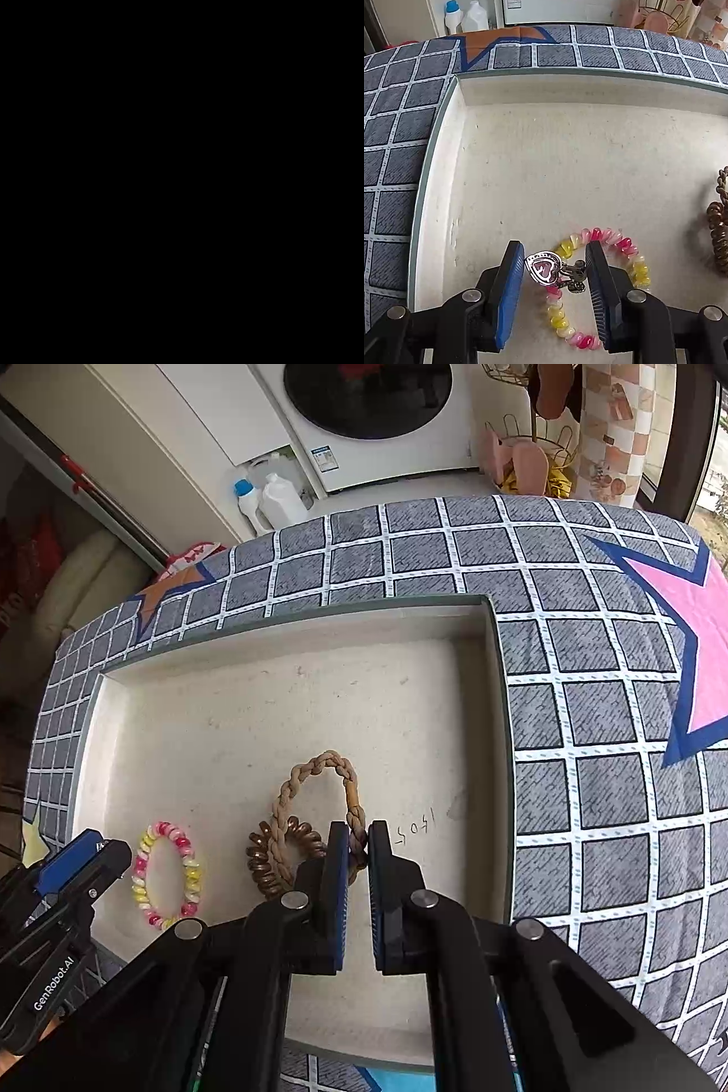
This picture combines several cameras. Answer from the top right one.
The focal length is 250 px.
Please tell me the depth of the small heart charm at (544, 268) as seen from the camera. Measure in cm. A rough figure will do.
Close to 13 cm.
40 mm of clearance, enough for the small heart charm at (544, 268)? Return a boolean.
True
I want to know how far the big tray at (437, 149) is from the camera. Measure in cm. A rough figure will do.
15 cm from the camera.
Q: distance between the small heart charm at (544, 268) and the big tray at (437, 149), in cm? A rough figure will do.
Best guess: 10 cm.
